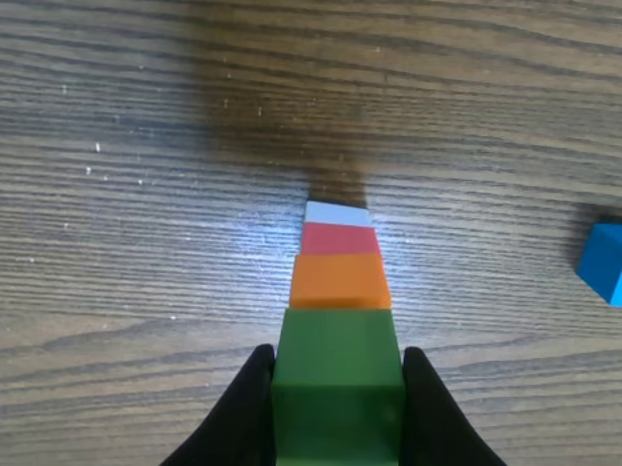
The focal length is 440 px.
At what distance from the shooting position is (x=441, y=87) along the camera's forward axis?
0.163 metres

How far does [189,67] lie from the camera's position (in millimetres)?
163

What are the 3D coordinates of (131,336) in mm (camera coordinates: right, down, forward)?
(-84, 49, 208)

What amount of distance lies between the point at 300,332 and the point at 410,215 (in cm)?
10.2

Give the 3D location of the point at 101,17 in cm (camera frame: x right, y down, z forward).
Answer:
(-7.4, -7.6, 15.8)

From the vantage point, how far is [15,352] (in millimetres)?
213

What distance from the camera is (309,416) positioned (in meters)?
0.083

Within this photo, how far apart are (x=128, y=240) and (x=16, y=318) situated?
0.070 metres

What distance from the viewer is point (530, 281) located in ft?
0.632

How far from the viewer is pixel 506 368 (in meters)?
0.211

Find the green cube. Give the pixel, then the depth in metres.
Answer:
(337, 344), 0.092 metres

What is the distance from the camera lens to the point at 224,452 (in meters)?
0.064

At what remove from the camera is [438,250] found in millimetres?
188

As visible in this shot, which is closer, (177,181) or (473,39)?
(473,39)

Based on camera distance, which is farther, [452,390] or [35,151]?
[452,390]

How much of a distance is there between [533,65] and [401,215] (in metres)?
0.075

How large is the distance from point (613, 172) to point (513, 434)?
14.6 cm

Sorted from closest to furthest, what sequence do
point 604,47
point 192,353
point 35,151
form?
point 604,47 < point 35,151 < point 192,353
